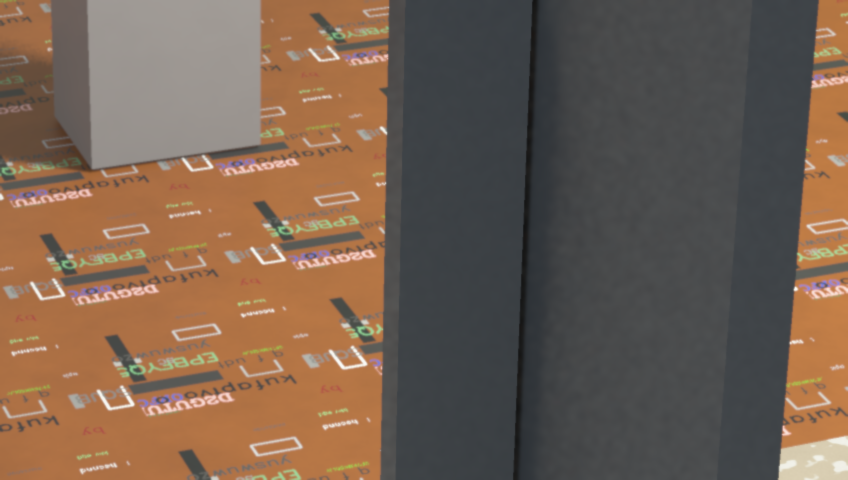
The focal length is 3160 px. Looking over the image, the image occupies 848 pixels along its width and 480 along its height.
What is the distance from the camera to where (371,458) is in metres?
2.636

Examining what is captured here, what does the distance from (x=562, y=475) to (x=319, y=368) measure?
218.9cm

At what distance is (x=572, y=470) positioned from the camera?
57.0 centimetres

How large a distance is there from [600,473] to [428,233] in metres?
0.125

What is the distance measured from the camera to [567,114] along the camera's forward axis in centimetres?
57.3

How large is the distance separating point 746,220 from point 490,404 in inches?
10.92

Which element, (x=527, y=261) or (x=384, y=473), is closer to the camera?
(x=527, y=261)

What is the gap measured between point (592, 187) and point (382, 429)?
19.5cm

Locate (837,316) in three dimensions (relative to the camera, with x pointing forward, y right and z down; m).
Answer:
(2.880, 0.377, 0.070)

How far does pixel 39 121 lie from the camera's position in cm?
322.1

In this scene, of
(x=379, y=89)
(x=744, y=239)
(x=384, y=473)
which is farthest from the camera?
(x=379, y=89)

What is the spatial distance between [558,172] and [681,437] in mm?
160

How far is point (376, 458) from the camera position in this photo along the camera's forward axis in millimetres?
2636

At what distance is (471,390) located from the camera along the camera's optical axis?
0.660m

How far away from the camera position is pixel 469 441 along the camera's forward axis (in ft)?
2.182

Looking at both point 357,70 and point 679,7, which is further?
point 357,70

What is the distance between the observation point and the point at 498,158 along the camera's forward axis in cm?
63.6

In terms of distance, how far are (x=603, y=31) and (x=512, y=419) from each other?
0.162m

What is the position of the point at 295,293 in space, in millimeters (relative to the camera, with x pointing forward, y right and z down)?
(2897, -118, 49)

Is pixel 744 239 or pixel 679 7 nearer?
pixel 744 239

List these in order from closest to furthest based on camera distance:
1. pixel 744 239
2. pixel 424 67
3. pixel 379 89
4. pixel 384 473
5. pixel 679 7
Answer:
pixel 744 239 → pixel 679 7 → pixel 424 67 → pixel 384 473 → pixel 379 89

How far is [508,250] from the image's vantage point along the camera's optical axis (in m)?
0.645

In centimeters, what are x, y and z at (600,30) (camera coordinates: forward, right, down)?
(52.3, 2.9, -3.5)
